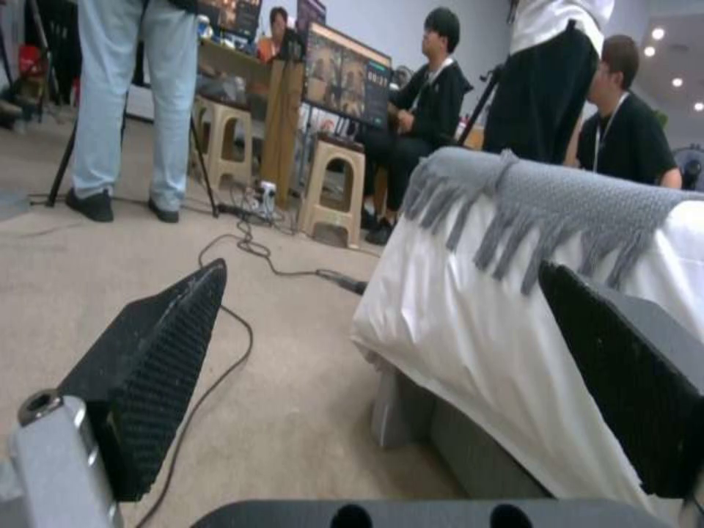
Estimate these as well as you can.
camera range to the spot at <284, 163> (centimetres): 221.4
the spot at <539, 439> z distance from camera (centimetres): 47.4
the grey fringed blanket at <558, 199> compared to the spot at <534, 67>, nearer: grey fringed blanket at <558, 199>
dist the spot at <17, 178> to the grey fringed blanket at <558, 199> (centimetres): 188.4
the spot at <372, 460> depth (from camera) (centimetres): 75.9
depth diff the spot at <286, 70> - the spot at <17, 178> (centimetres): 68.8
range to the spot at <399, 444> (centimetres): 81.1
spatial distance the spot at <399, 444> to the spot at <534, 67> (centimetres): 92.1
